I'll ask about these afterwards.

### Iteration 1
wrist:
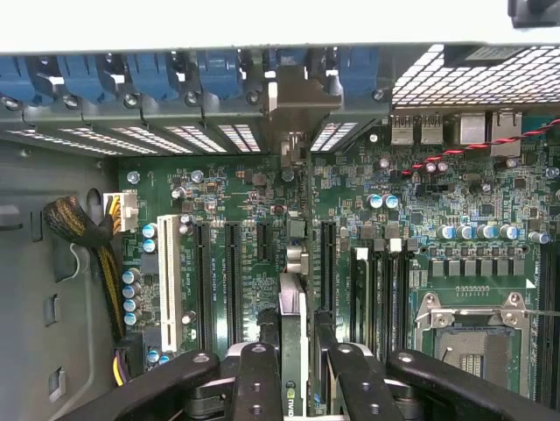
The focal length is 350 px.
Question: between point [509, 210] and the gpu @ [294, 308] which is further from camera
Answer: Point [509, 210] is further away.

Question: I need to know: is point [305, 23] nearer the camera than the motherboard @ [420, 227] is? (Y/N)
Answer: Y

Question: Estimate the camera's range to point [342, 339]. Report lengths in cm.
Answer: 22.5 cm from the camera.


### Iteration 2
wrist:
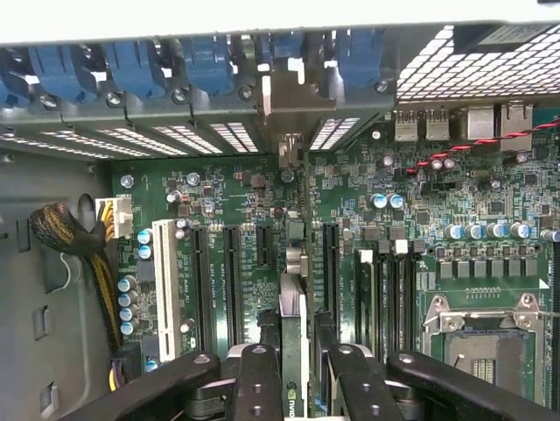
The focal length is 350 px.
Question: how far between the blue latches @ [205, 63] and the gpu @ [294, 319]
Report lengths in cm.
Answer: About 9.8 cm apart.

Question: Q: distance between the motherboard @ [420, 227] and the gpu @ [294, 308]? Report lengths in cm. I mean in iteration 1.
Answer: Around 12.1 cm, point to point.

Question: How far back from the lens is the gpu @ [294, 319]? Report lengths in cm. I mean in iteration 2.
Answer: It's 13.8 cm away.

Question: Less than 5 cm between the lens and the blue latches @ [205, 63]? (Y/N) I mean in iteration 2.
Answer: N

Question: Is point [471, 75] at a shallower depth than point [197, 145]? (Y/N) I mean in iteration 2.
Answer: Y

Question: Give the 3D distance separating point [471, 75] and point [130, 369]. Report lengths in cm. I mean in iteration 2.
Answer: roughly 23.5 cm

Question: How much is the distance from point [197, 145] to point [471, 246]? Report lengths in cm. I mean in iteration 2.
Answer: The distance is about 17.4 cm.

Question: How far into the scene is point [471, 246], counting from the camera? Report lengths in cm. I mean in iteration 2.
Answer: 21.3 cm from the camera.

